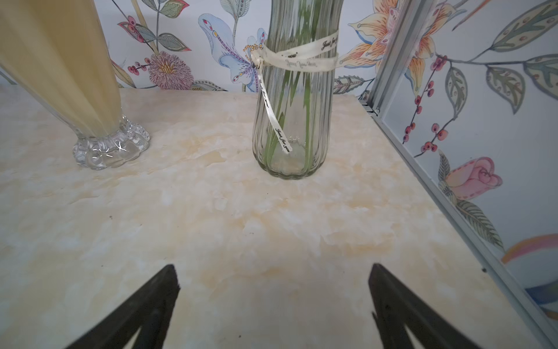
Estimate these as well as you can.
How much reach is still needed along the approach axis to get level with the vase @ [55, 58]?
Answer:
13.5 centimetres.
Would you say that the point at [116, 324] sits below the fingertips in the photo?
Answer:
Yes.
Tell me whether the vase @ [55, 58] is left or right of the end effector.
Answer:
Left.
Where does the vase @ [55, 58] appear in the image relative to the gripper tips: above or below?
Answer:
Above.
